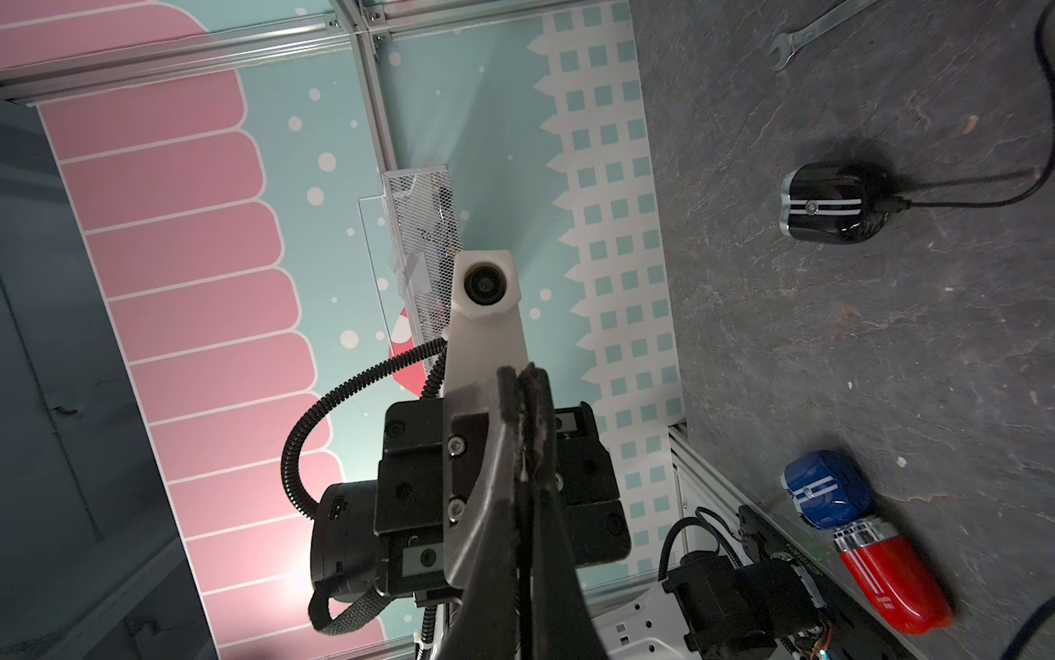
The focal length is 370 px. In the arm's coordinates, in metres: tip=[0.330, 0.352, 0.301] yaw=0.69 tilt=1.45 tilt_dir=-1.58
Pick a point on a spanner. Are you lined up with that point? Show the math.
Spanner: at (789, 42)
Going straight down, the gripper lands: right of the picture
Error right in the picture ≈ -0.263 m
Error up in the picture ≈ -0.142 m
Picture right, in the arm's axes = (cos(yaw), sin(yaw)) = (cos(0.69), sin(0.69)) = (0.771, 0.637)
Picture up, in the arm's axes = (-sin(yaw), cos(yaw)) = (-0.637, 0.771)
Move = error right * picture right + error up * picture up = -0.263 * (0.771, 0.637) + (-0.142) * (-0.637, 0.771) = (-0.112, -0.277) m
Target = tip + move = (0.330, 0.352) + (-0.112, -0.277) = (0.218, 0.075) m
Length of the move = sqrt((-0.112)^2 + (-0.277)^2) = 0.299 m
Lined up (within 0.02 m)? 0.299 >= 0.02, so no
